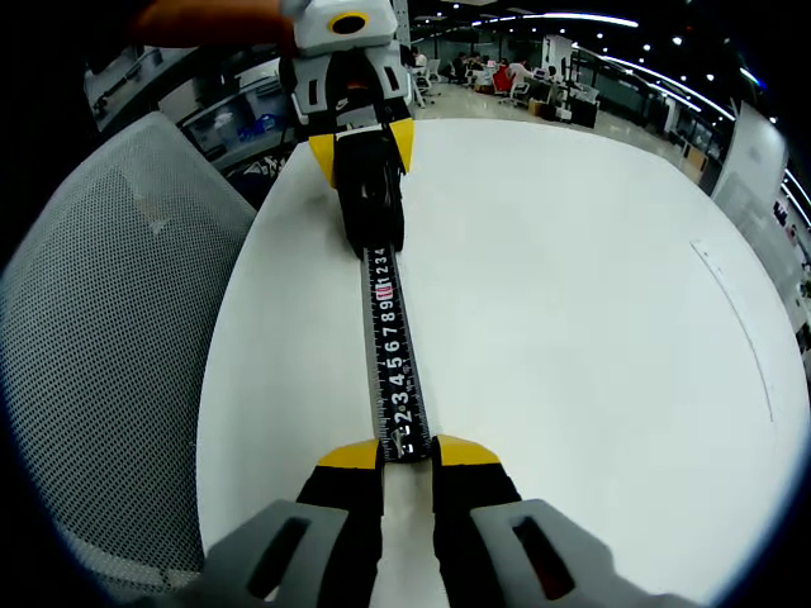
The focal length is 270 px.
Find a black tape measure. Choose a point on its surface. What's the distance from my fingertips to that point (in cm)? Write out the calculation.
Where the fingertips would meet: at (417, 435), depth ≈ 12.5 cm
Black tape measure: at (403, 433), depth ≈ 11.9 cm
Ahead = object depth − fingertip depth = 11.9 − 12.5 = -0.6 cm
Right of the fingertips ≈ -0.7 cm
Down from the fingertips ≈ -0.4 cm
Straight-line distance = √(ahead² + right² + down²) = √((-0.6)² + (-0.7)² + (-0.4)²) = 1.0 cm
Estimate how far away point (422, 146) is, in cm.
35.2
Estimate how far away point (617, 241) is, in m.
0.211
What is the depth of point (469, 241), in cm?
21.3
